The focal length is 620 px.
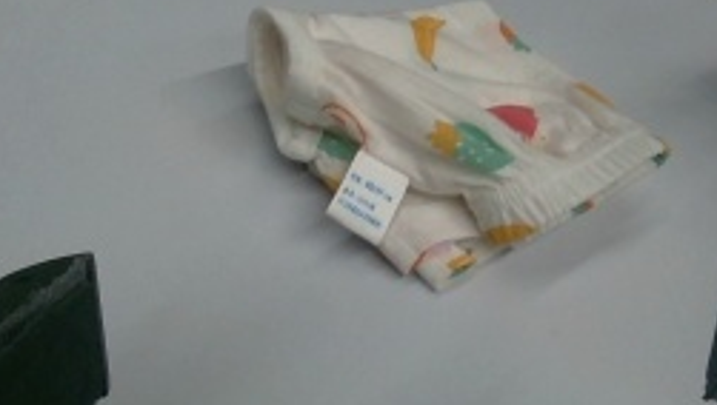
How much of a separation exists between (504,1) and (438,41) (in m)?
0.129

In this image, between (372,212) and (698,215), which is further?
(698,215)

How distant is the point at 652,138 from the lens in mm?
238

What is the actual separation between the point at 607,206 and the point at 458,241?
0.084 metres

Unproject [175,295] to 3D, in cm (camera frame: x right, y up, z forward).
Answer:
(-5.3, -2.7, 17.9)

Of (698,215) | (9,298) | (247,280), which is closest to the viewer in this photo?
(9,298)

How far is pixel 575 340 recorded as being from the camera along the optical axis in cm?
20.2

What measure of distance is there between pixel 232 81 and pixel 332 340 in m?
0.134

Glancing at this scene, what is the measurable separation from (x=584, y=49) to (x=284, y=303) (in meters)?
0.273

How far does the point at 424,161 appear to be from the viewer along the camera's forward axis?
0.702 feet

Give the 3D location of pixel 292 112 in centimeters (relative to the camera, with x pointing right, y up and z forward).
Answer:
(-2.3, 3.2, 22.2)

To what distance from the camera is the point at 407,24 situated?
0.287 meters

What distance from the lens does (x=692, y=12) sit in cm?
46.3

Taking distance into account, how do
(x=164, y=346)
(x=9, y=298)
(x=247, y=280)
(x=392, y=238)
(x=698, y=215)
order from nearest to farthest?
(x=9, y=298) → (x=164, y=346) → (x=247, y=280) → (x=392, y=238) → (x=698, y=215)

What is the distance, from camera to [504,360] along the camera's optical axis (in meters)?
0.189

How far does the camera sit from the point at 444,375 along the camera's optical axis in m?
0.180

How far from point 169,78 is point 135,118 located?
31 millimetres

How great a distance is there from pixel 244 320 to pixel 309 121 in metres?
0.078

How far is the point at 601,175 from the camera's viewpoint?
227mm

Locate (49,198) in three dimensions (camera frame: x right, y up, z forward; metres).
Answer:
(-0.099, 0.001, 0.197)

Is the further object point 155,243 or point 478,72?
point 478,72

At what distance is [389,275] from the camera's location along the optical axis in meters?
0.206

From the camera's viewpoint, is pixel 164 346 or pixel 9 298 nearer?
pixel 9 298
